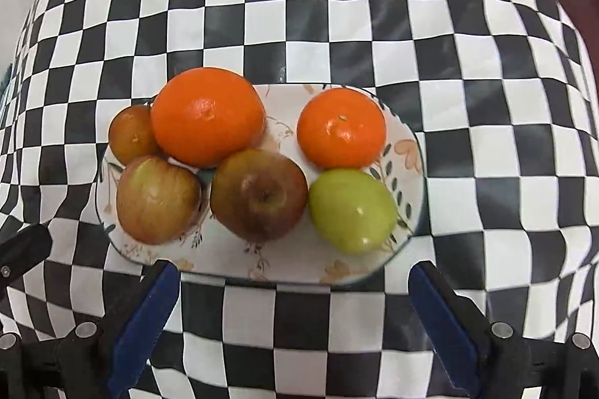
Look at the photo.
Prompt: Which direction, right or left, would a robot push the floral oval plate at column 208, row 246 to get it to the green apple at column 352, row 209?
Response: right

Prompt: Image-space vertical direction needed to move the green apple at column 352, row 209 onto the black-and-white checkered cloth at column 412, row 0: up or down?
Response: up

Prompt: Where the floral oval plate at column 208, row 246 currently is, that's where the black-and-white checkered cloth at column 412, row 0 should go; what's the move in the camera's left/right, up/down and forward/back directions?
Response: left: 0.173 meters, then down: 0.214 meters, then back: 0.005 meters

